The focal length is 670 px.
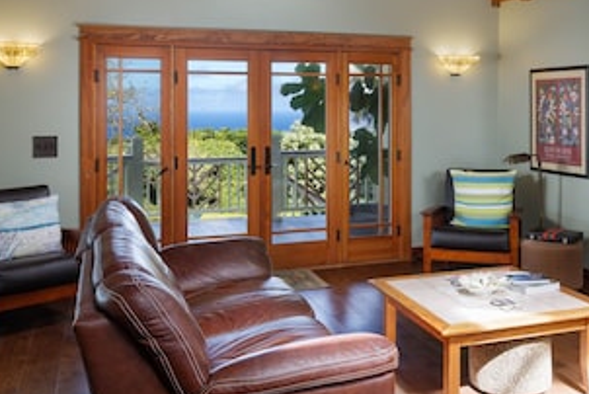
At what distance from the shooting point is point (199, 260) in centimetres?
398

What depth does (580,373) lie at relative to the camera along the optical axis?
365cm

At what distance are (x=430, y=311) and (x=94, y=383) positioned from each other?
179 centimetres

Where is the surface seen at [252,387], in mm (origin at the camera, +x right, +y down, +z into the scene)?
(-122, 584, 2194)

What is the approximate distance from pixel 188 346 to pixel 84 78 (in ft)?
12.6

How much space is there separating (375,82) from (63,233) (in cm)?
297

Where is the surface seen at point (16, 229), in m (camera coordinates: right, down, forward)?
(-1.85, 0.20, 4.76)

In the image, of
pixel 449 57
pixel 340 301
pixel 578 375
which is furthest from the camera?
pixel 449 57

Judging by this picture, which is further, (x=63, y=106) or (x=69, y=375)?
(x=63, y=106)

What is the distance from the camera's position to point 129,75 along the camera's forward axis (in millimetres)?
5611

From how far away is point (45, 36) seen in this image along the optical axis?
5.39 meters

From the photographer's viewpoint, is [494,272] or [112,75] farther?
[112,75]

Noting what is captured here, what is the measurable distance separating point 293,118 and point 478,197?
1.78 metres

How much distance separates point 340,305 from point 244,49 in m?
2.34

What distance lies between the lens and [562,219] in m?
5.76

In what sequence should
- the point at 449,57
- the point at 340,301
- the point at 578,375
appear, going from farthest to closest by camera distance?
the point at 449,57, the point at 340,301, the point at 578,375

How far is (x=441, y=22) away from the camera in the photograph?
6.22m

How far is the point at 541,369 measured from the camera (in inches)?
134

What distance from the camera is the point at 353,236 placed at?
6.34 m

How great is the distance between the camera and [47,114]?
5463 millimetres

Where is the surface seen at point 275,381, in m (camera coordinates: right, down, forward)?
(-0.05, 0.57, 2.21)

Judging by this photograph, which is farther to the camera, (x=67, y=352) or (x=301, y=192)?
(x=301, y=192)

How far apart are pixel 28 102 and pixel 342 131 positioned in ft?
8.61
